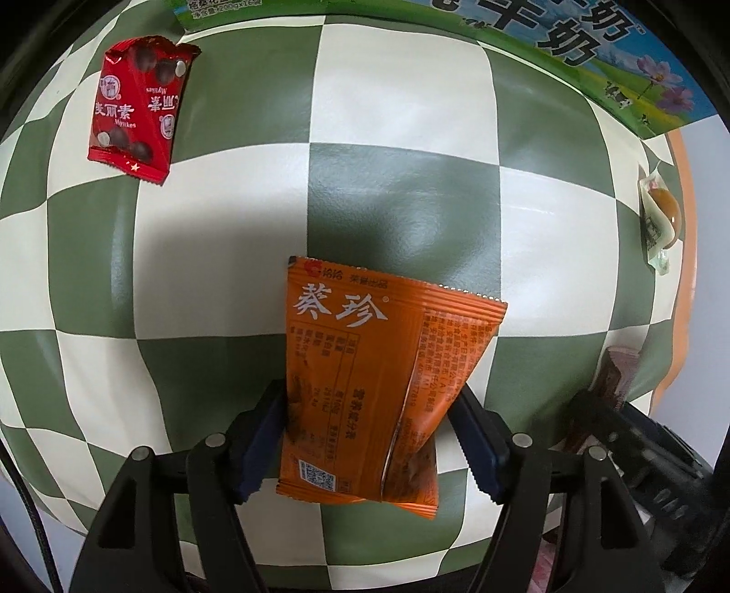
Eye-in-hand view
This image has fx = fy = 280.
the surface at (596, 323) ↔ the surface at (417, 368) distance - 11.4 centimetres.
range delta the surface at (596, 323) minus the surface at (417, 368) - 3.1 centimetres.
the surface at (499, 269) depth from viewpoint - 10.9 centimetres.
the surface at (206, 132) z-depth - 8.7 centimetres.
Euclidean the surface at (384, 169)–the surface at (309, 140) - 3.2 centimetres.
line length the surface at (291, 461) to the surface at (499, 269) - 11.4 centimetres.
